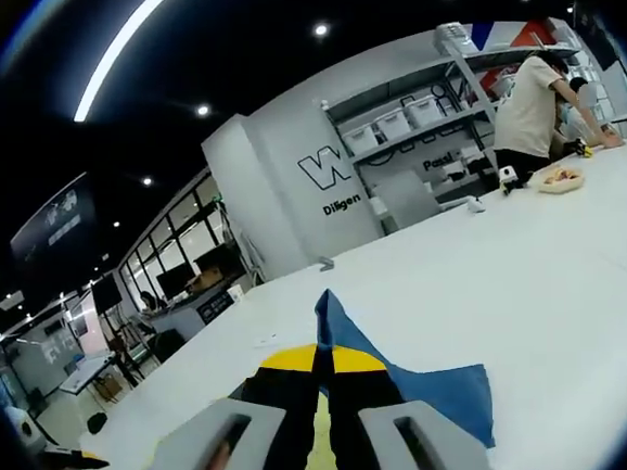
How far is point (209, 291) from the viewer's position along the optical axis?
84.68 inches

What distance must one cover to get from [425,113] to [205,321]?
2904 mm

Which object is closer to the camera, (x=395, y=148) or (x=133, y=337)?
(x=395, y=148)

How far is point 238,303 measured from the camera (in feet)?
3.443

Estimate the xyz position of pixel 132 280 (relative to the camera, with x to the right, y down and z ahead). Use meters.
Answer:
(-4.855, 1.177, 4.655)

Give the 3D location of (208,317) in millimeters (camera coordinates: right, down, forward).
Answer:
(-1100, 857, 2115)

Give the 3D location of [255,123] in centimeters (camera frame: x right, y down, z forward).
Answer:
(-77.9, -150.6, 275.5)

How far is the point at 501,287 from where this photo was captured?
271mm

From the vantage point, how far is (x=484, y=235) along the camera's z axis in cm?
47.1

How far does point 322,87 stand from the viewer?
7.891ft

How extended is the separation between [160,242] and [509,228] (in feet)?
18.363

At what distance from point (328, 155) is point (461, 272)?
243.8cm

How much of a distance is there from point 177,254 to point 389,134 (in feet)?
14.787

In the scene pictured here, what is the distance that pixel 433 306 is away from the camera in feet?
1.125

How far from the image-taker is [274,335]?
0.527 m

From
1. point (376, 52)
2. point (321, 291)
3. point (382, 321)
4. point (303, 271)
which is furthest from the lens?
point (376, 52)

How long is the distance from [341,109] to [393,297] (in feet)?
7.002

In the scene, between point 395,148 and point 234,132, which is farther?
point 234,132

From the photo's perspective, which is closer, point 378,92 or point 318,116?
point 378,92

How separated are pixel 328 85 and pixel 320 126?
0.567m

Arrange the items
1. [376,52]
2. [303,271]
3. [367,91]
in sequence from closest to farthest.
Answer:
1. [303,271]
2. [367,91]
3. [376,52]

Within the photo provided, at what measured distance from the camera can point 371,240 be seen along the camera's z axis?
267.1 cm

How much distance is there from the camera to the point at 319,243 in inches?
113.03
